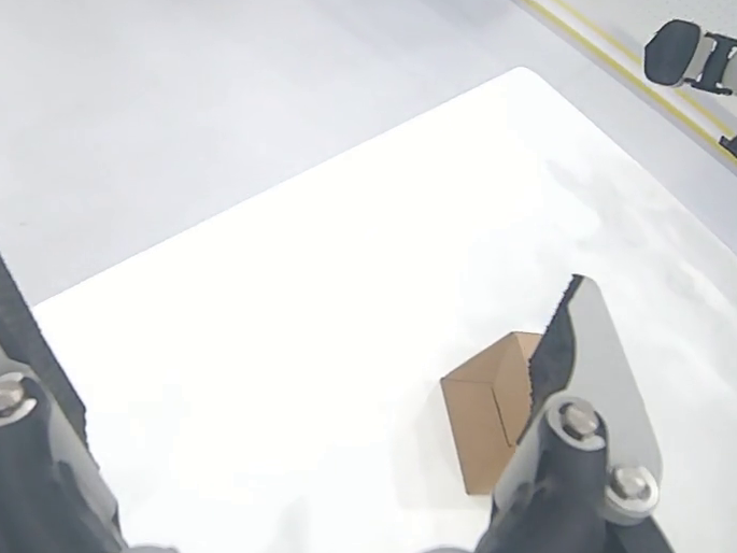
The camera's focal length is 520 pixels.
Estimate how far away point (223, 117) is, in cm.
140.5
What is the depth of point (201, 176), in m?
1.25
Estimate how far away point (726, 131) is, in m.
2.57
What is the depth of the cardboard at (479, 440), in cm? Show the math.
Real size ~ 9.8 cm
Edges: (472, 494), (492, 344)
Size in the image = sqrt((492 - 472)**2 + (494 - 344)**2) = 151 px
Distance from the camera = focal length * real size / size in the image = 520 * 9.8 / 151 = 33.7 cm
